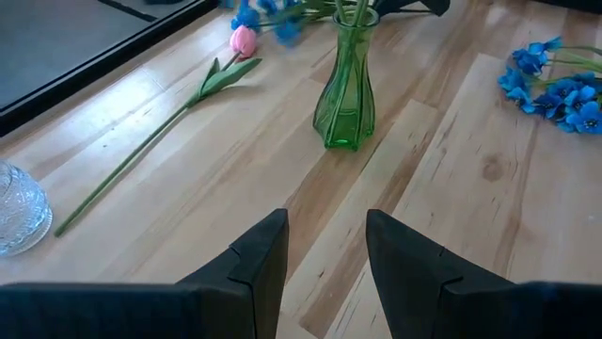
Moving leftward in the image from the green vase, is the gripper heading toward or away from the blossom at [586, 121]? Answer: away from
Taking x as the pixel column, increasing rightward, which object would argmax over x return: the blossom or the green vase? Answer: the blossom
